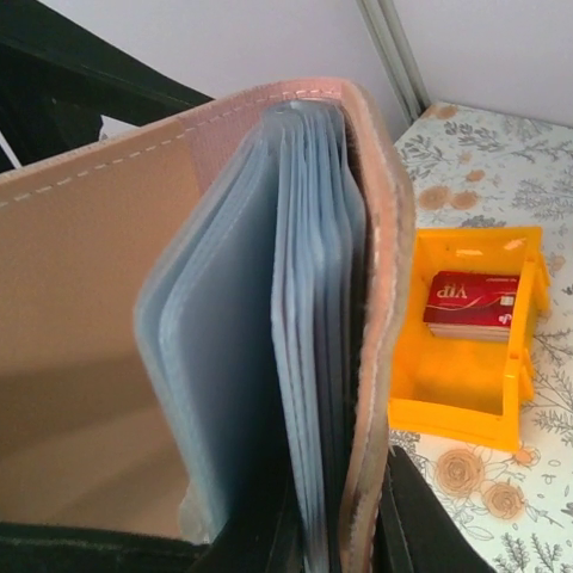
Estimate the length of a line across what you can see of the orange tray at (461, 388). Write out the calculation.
Physical size ≈ 18.0 cm
Opposite edges: (452, 437), (489, 229)
Size in the image = √((489 − 452)² + (437 − 229)²) = 211 px
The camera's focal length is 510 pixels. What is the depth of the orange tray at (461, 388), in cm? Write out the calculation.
Depth = focal length × physical size ÷ size in the image = 510 × 18.0 ÷ 211 = 43.5 cm
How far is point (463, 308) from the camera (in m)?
0.470
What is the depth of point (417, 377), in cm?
48.1
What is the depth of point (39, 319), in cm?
8.9
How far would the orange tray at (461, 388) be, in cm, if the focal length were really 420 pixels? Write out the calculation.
Depth = focal length × physical size ÷ size in the image = 420 × 18.0 ÷ 211 = 35.8 cm
